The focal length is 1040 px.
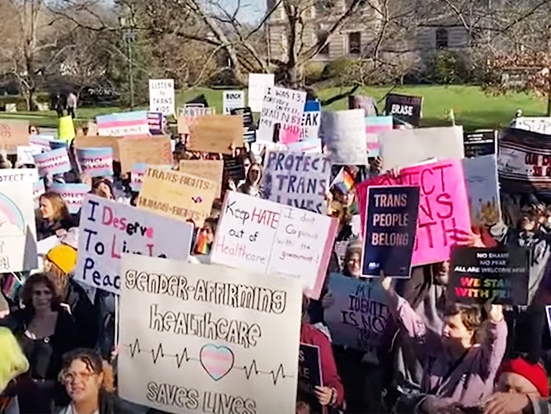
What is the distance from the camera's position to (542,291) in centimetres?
454

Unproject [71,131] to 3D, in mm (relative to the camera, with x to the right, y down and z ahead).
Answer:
(-2578, -958, 13177)

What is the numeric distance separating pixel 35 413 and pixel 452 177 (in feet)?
6.38

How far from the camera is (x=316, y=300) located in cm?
433

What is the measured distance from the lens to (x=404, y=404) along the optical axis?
4151mm

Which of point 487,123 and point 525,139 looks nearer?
point 525,139

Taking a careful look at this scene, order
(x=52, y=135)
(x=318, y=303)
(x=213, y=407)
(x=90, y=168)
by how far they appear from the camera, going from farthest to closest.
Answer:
(x=52, y=135) → (x=90, y=168) → (x=318, y=303) → (x=213, y=407)

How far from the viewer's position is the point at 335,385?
408 cm

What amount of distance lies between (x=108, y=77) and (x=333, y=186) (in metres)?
32.2

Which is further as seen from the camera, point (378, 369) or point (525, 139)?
point (525, 139)

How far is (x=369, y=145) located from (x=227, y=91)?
19.8 feet

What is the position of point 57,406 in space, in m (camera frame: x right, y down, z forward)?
(-0.86, 0.78, 4.11)

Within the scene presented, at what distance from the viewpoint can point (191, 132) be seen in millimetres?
8852

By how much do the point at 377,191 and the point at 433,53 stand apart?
109 feet

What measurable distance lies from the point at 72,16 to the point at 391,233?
51.6 feet

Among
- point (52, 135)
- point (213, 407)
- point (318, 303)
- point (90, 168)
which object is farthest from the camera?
point (52, 135)

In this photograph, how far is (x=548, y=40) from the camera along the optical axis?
26.9 metres

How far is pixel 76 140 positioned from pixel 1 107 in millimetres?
34452

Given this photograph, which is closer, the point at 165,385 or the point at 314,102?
the point at 165,385

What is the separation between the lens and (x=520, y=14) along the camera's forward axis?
1729 cm

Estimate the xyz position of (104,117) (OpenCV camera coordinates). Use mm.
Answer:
(-1885, -982, 11529)

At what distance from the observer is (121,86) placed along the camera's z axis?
37.4m

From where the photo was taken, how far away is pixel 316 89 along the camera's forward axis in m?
16.9
